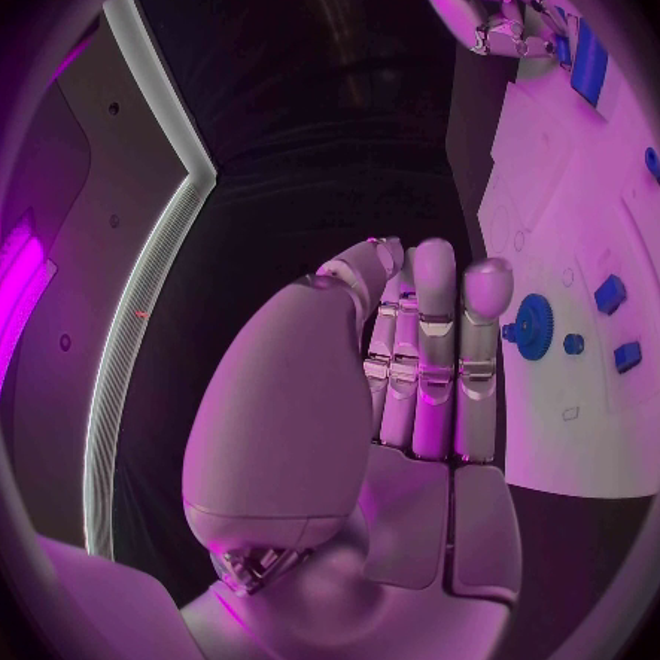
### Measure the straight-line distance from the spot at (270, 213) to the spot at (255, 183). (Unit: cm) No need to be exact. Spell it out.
Forty-one centimetres

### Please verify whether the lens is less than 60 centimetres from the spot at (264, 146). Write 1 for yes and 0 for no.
0

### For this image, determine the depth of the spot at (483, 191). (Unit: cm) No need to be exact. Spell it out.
Twenty-eight centimetres

